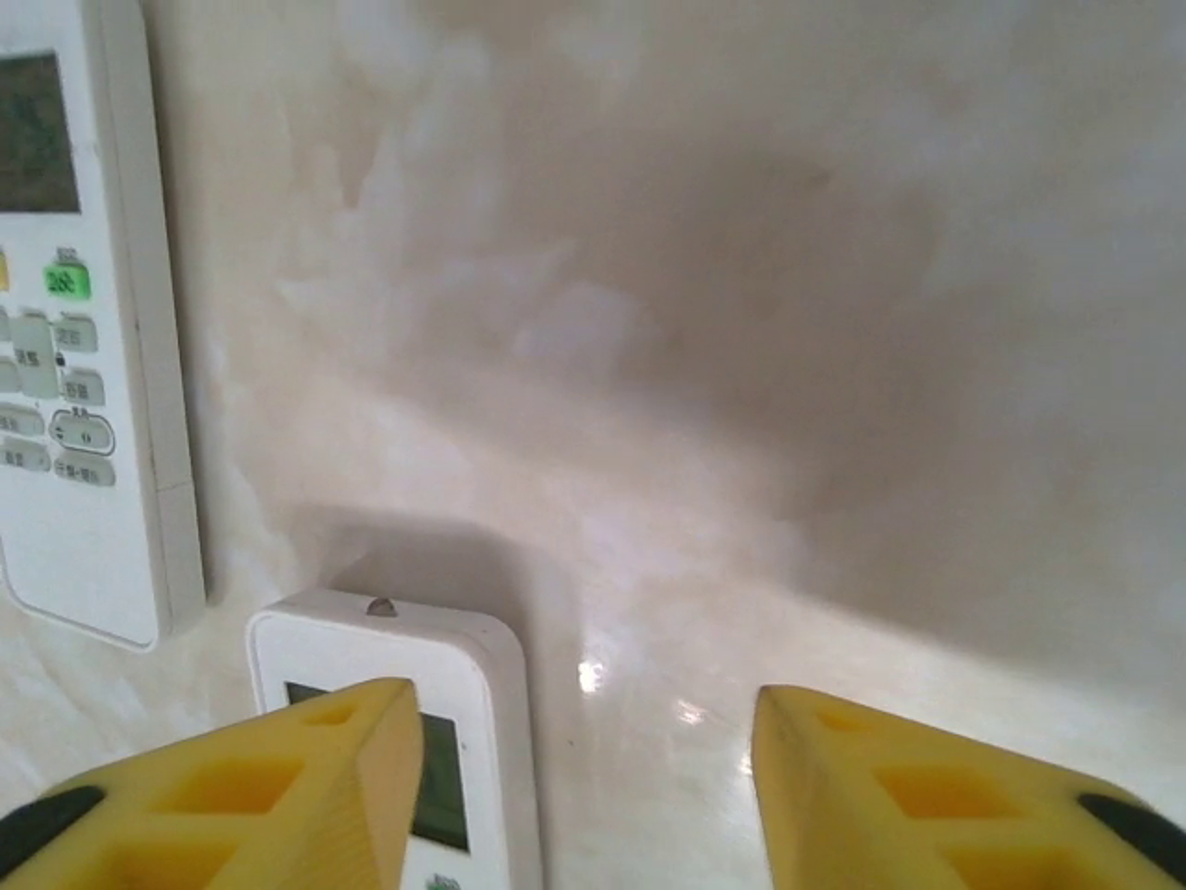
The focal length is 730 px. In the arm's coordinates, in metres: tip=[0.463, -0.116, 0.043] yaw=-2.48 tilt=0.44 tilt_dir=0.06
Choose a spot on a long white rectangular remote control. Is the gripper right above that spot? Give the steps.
Long white rectangular remote control: at (84, 334)
Spot straight below the gripper: (650, 626)
Offset right in the image ~ -0.108 m
Offset up in the image ~ 0.046 m
Image right, in the arm's axes = (cos(yaw), sin(yaw)) = (cos(-2.48), sin(-2.48)) = (-0.789, -0.614)
Image up, in the arm's axes = (-sin(yaw), cos(yaw)) = (0.614, -0.789)
Move = offset right * image right + offset up * image up = -0.108 * (-0.789, -0.614) + 0.046 * (0.614, -0.789) = (0.113, 0.030) m
Goal = tip + move = (0.463, -0.116) + (0.113, 0.030) = (0.576, -0.086) m
Length of the move = sqrt(0.113**2 + 0.030**2) = 0.117 m
Lined up (within 0.02 m)? 0.117 >= 0.02, so no
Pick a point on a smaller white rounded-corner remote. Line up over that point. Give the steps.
Smaller white rounded-corner remote: at (486, 714)
Spot straight below the gripper: (650, 626)
Offset right in the image ~ -0.024 m
Offset up in the image ~ -0.014 m
Image right, in the arm's axes = (cos(yaw), sin(yaw)) = (cos(-2.48), sin(-2.48)) = (-0.789, -0.614)
Image up, in the arm's axes = (-sin(yaw), cos(yaw)) = (0.614, -0.789)
Move = offset right * image right + offset up * image up = -0.024 * (-0.789, -0.614) + (-0.014) * (0.614, -0.789) = (0.010, 0.026) m
Goal = tip + move = (0.463, -0.116) + (0.010, 0.026) = (0.473, -0.090) m
Length of the move = sqrt(0.010**2 + 0.026**2) = 0.028 m
Lined up before moving (within 0.02 m)? 0.028 >= 0.02, so no
